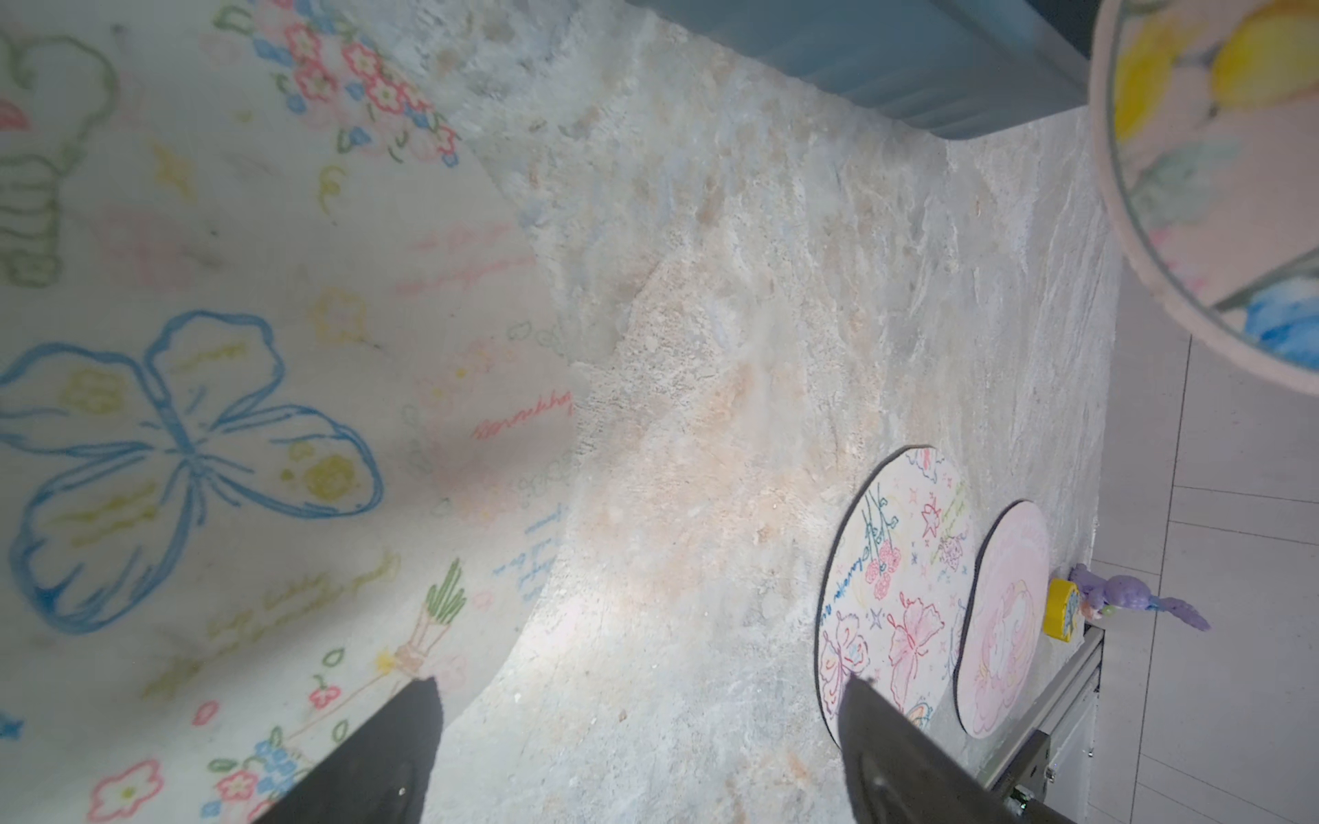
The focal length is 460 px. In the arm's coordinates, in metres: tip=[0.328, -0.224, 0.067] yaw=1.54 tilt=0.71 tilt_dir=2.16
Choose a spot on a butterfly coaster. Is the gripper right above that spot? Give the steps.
Butterfly coaster: pixel (178, 429)
Spot straight below the gripper: (544, 590)
Gap right in the image ≈ -0.076 m
Gap up in the image ≈ 0.050 m
Image right, in the arm's axes = (cos(yaw), sin(yaw)) = (cos(1.54), sin(1.54)) = (0.031, 1.000)
Image up, in the arm's axes = (-sin(yaw), cos(yaw)) = (-1.000, 0.031)
Move = gap right × image right + gap up × image up = -0.076 × (0.031, 1.000) + 0.050 × (-1.000, 0.031) = (-0.052, -0.074) m
Goal = tip + move = (0.328, -0.224) + (-0.052, -0.074) = (0.276, -0.298) m
Distance to move = √((-0.052)² + (-0.074)²) = 0.090 m
Lined up (within 0.02 m)? 0.090 ≥ 0.02, so no
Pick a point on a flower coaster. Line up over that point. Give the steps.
Flower coaster: pixel (892, 591)
Spot straight below the gripper: (544, 590)
Gap right in the image ≈ 0.206 m
Gap up in the image ≈ -0.051 m
Image right, in the arm's axes = (cos(yaw), sin(yaw)) = (cos(1.54), sin(1.54)) = (0.031, 1.000)
Image up, in the arm's axes = (-sin(yaw), cos(yaw)) = (-1.000, 0.031)
Move = gap right × image right + gap up × image up = 0.206 × (0.031, 1.000) + (-0.051) × (-1.000, 0.031) = (0.057, 0.204) m
Goal = tip + move = (0.328, -0.224) + (0.057, 0.204) = (0.385, -0.020) m
Distance to move = √(0.057² + 0.204²) = 0.212 m
Lined up to begin with (within 0.02 m)? 0.212 ≥ 0.02, so no
